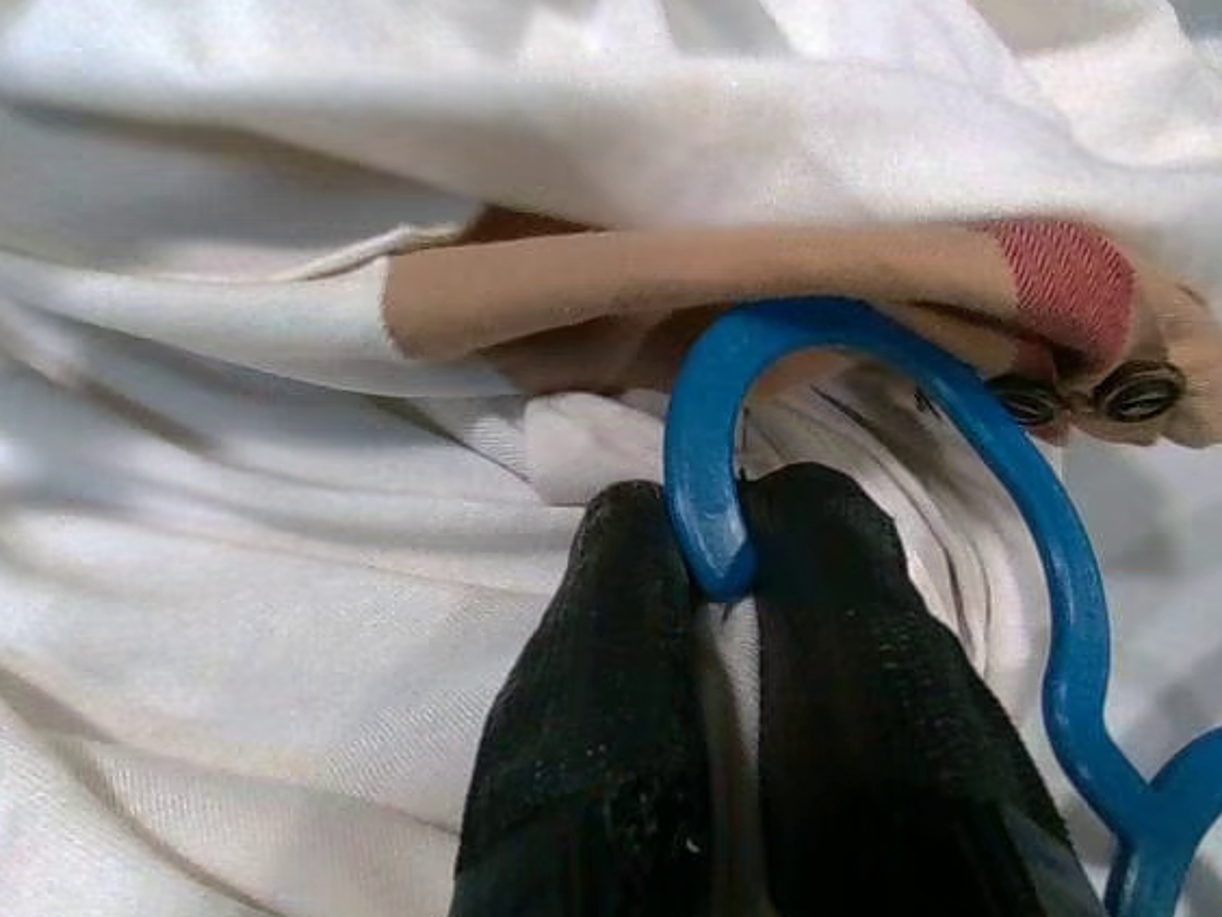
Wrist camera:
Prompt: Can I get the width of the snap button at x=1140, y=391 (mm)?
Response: ~10 mm.

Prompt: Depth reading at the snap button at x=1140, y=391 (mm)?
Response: ~105 mm.

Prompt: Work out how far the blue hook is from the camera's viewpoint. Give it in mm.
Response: ~92 mm.

